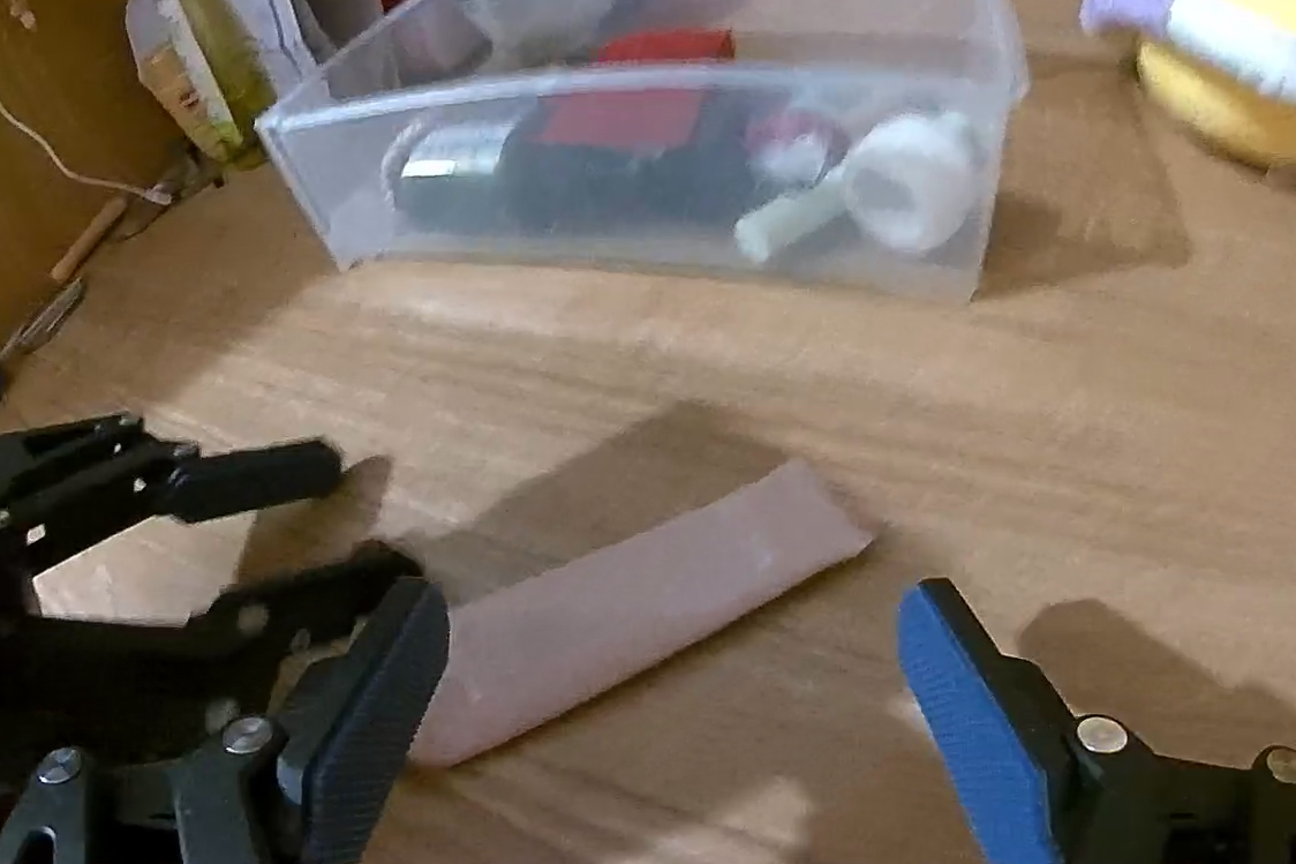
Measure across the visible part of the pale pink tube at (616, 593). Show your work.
Physical size ≈ 2.9 cm
Edge pixels: (596, 551), (651, 666)
Size in the image = √((651 - 596)² + (666 - 551)²) = 127 px
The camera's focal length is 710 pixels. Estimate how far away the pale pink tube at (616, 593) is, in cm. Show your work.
Distance from the camera = focal length · physical size / size in the image = 710 · 2.9 / 127 = 16.2 cm
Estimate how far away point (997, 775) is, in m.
0.07
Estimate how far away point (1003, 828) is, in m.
0.07
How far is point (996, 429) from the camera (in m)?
0.17
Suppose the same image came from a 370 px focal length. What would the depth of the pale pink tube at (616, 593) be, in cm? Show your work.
Distance from the camera = focal length · physical size / size in the image = 370 · 2.9 / 127 = 8.4 cm
